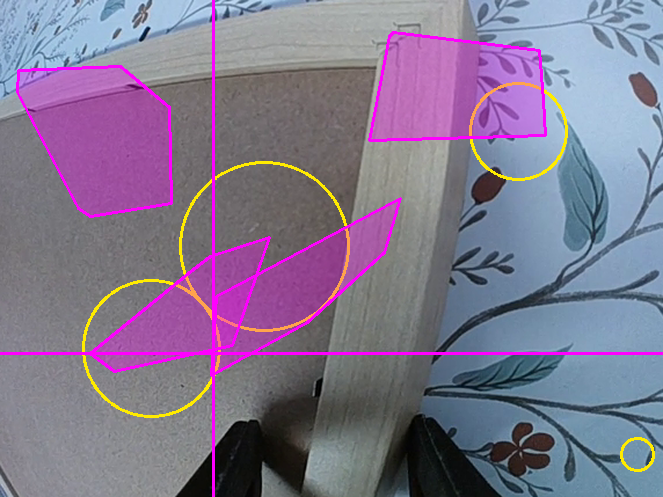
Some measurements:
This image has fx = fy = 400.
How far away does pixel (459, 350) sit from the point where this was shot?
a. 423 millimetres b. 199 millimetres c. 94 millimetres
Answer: c
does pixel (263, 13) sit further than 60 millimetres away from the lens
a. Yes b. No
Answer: a
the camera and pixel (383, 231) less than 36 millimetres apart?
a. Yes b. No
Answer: b
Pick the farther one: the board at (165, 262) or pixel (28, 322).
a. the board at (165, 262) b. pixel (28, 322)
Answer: b
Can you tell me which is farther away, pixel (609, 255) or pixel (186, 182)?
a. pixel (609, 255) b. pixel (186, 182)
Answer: b
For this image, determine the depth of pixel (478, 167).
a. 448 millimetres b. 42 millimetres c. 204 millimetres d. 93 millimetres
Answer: d
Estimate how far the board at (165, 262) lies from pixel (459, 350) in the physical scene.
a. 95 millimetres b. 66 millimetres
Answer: a
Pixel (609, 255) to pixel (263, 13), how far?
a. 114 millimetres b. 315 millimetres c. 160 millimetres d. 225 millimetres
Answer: a
